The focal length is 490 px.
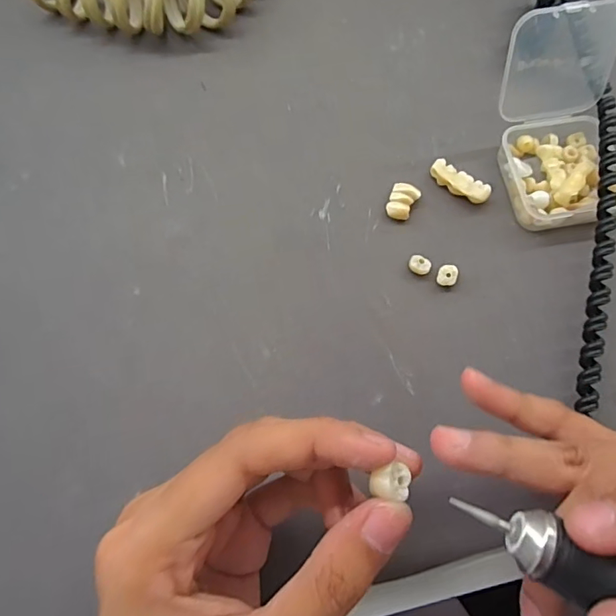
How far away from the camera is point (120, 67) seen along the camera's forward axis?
11.35 inches

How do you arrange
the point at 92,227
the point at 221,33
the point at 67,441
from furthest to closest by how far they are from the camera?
the point at 221,33, the point at 92,227, the point at 67,441

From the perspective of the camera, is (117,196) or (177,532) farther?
(117,196)

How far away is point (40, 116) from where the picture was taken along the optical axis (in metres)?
0.280

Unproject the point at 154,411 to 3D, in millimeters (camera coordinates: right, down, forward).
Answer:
(-64, 43, 230)

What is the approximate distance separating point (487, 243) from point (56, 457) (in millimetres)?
215

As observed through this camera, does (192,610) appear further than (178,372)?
No

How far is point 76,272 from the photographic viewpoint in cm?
25.1

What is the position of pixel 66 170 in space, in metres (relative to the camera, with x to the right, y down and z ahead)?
(-0.123, -0.074, 0.269)

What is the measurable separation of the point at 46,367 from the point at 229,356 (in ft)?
0.258

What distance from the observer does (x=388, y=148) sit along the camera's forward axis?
259 millimetres

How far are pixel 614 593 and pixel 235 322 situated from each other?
174mm

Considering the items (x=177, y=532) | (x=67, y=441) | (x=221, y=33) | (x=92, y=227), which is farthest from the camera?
(x=221, y=33)

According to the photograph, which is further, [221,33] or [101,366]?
[221,33]

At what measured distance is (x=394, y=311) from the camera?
0.229 metres

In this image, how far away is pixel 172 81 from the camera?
0.281 meters

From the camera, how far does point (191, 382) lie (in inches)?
9.16

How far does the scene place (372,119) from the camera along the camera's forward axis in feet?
0.870

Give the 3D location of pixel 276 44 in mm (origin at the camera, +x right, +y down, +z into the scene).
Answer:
(-17, -157, 281)

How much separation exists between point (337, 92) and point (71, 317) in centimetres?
17.9

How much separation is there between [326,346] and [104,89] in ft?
0.639

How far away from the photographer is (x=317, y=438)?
0.145 meters

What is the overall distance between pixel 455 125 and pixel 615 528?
0.694ft
